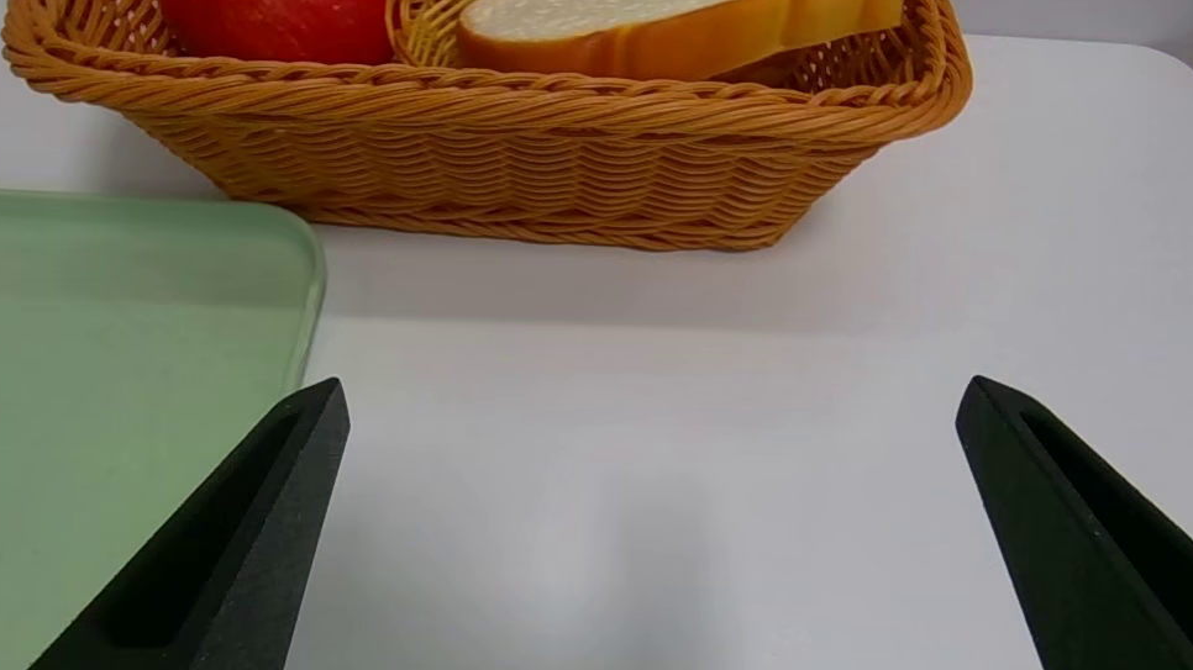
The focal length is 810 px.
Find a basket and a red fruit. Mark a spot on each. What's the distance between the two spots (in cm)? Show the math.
Basket: pixel (422, 147), depth ≈ 26.3 cm
Red fruit: pixel (303, 33), depth ≈ 27.0 cm
Gap across the image ≈ 5.9 cm
Depth gap = 27.0 − 26.3 = 0.7 cm
Straight-line distance = √(gap across the image² + depth gap²) = √(5.9² + 0.7²) = 5.9 cm
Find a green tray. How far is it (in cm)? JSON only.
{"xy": [45, 342], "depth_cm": 28.1}
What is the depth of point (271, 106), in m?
0.23
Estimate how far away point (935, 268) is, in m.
0.33
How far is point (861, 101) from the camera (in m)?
0.24
